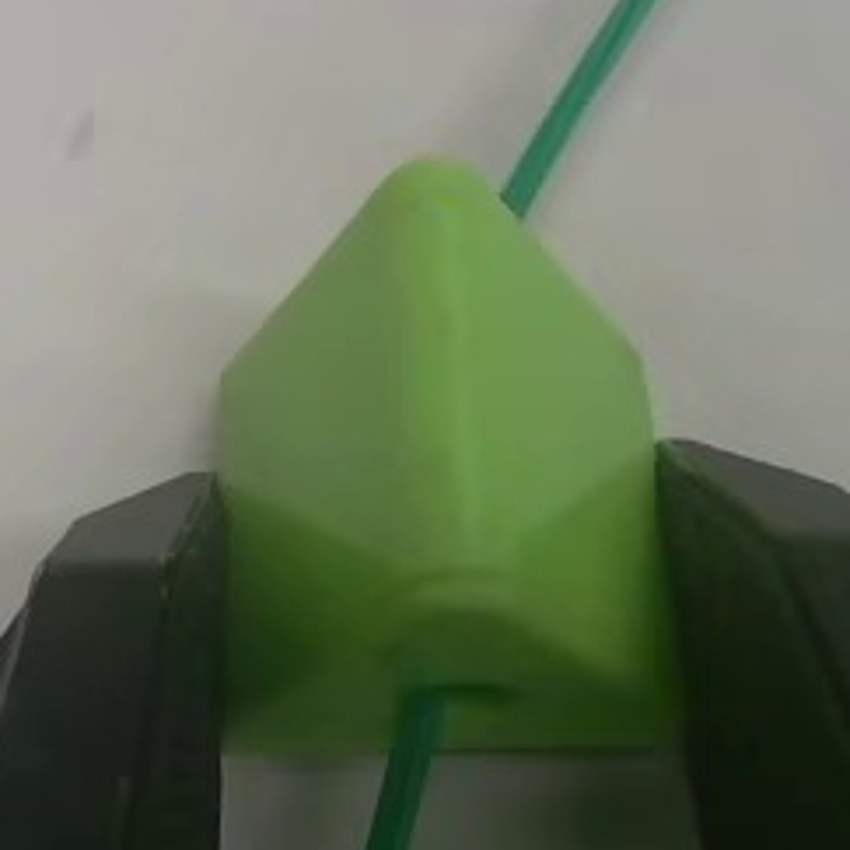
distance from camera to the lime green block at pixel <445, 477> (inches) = 3.1
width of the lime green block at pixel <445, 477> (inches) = 1.2
